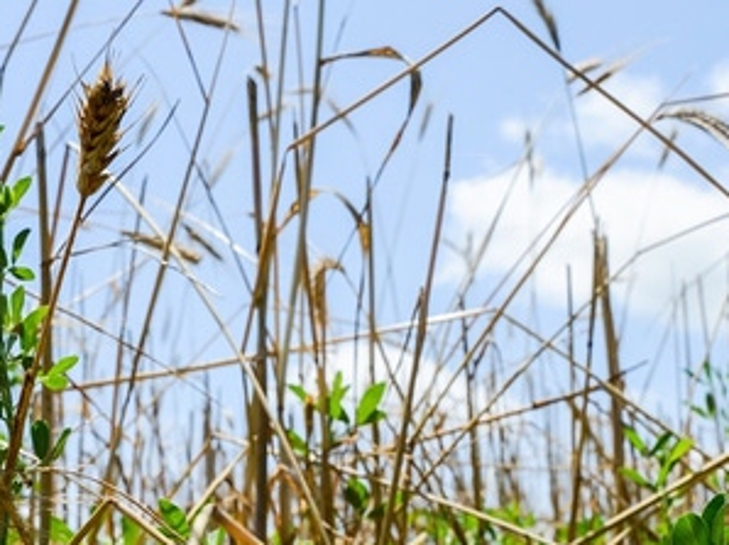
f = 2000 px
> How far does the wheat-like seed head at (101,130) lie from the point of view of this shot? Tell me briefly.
About 25.8 inches from the camera.
